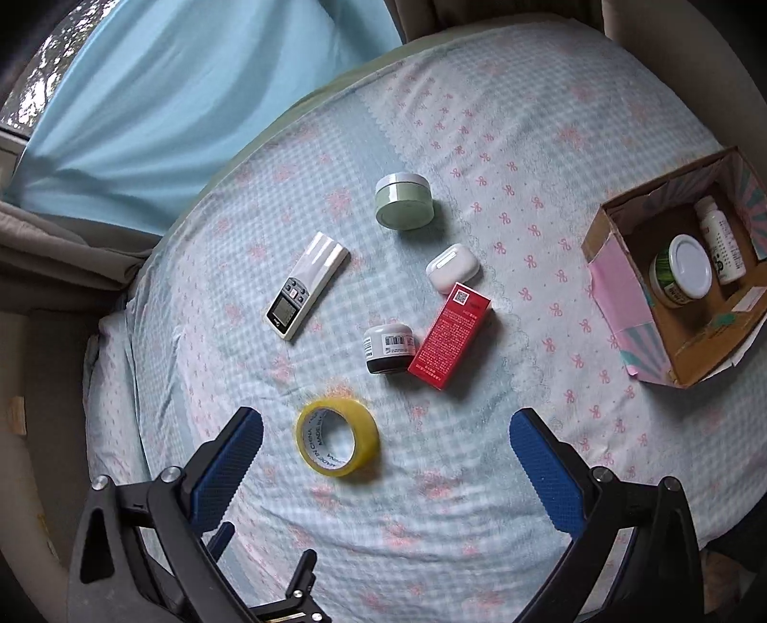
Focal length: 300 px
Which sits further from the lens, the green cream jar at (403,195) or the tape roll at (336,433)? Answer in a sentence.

Of the pair the tape roll at (336,433) and the green cream jar at (403,195), the one farther out is the tape roll.

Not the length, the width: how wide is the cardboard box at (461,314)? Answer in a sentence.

The width across the cardboard box at (461,314) works out to 41 millimeters.

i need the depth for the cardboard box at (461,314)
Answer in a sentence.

Looking through the camera, the cardboard box at (461,314) is about 287 millimeters away.

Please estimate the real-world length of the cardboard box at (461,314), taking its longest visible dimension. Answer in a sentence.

Physically, the cardboard box at (461,314) is about 103 millimeters in length.

